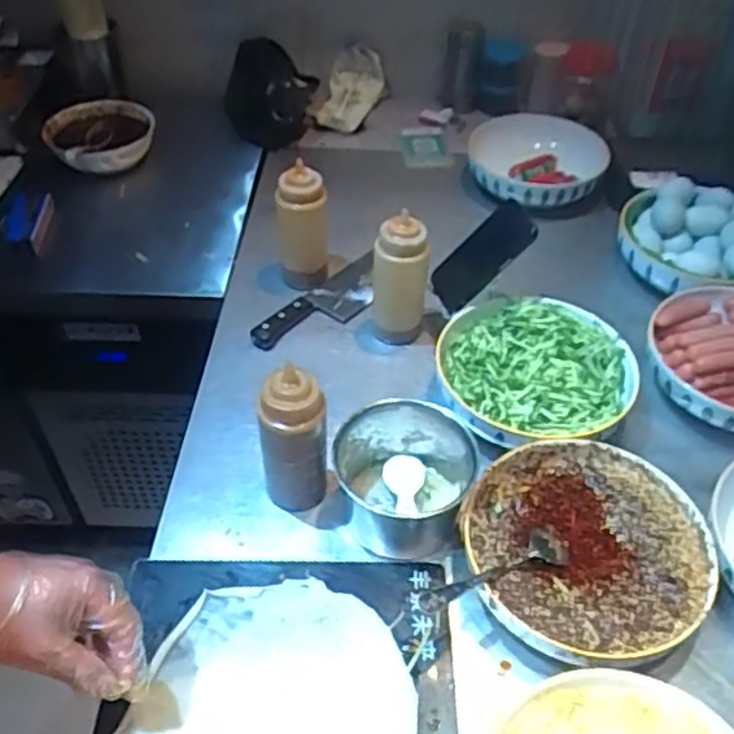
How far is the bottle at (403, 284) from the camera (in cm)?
92.2
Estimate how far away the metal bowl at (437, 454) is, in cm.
76.1
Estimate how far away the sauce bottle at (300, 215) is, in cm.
97.5
